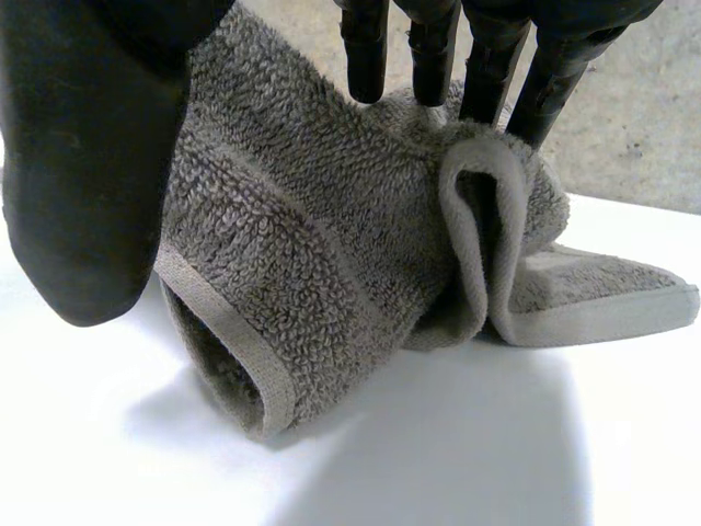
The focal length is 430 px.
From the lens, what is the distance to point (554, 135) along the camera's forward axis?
0.62m

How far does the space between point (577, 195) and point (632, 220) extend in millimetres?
112

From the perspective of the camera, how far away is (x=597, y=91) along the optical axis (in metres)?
0.58

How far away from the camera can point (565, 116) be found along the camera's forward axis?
61.0cm

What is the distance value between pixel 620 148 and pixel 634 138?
0.065 feet

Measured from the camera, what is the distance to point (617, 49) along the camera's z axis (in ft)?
1.84

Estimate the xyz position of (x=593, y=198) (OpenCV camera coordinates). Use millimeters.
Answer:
(345, -85, 600)

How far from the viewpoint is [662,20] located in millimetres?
533

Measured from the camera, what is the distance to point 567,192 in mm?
633

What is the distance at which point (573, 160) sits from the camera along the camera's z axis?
0.62m

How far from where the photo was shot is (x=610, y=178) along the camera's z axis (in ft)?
1.97

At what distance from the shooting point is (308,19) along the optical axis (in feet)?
2.53

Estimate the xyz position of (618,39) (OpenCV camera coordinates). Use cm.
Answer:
(35.6, -28.8, 56.0)

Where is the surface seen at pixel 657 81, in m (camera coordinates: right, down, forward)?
(0.400, -0.229, 0.550)
